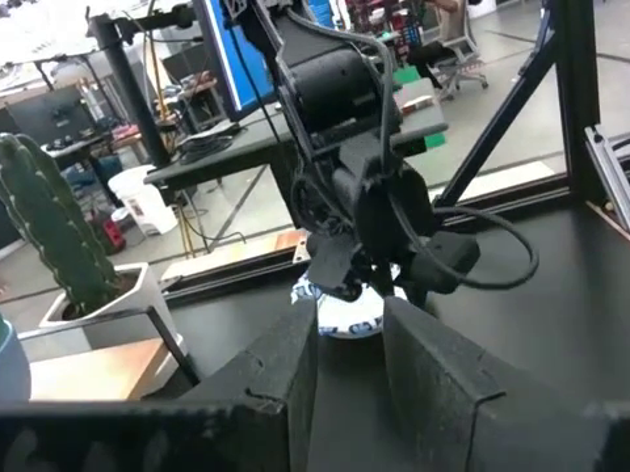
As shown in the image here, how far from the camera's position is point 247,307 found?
0.66 metres

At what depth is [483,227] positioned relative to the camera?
638mm

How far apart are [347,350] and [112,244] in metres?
3.98

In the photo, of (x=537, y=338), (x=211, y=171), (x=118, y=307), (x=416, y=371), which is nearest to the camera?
(x=416, y=371)

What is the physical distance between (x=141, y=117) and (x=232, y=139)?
24.7cm

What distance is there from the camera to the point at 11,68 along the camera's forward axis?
4.64 m

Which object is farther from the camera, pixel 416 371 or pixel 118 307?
pixel 118 307

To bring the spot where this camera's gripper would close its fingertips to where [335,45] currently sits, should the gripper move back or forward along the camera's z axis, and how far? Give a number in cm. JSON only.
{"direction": "forward", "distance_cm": 25.1}

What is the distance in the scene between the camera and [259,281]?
72.3 centimetres

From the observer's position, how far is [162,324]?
1.225ft

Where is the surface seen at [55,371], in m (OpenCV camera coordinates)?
(-0.239, 0.125, 0.386)

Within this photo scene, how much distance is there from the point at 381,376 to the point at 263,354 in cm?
40.8

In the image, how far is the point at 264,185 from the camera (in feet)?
12.91

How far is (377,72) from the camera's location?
35.0 cm

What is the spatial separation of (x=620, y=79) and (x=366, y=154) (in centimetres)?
435.7

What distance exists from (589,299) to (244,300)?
1.541ft

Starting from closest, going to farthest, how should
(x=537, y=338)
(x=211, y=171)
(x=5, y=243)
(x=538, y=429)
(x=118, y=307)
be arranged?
(x=538, y=429) → (x=537, y=338) → (x=118, y=307) → (x=211, y=171) → (x=5, y=243)

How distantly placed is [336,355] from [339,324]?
0.141 ft

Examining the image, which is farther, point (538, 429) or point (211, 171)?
point (211, 171)

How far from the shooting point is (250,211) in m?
3.40

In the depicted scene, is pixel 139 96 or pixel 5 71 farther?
pixel 5 71

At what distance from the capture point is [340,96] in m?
0.35

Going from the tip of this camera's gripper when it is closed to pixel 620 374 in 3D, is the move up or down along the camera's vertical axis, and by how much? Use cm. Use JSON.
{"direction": "down", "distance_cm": 10.0}

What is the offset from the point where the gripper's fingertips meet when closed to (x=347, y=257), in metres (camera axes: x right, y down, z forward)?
(0.019, -0.001, 0.268)

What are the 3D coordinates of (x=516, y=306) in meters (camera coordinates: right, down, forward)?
(0.225, 0.079, 0.475)

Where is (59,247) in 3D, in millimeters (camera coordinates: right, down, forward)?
(-294, 13, 484)

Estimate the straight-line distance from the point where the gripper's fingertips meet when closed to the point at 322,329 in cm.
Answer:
38.9
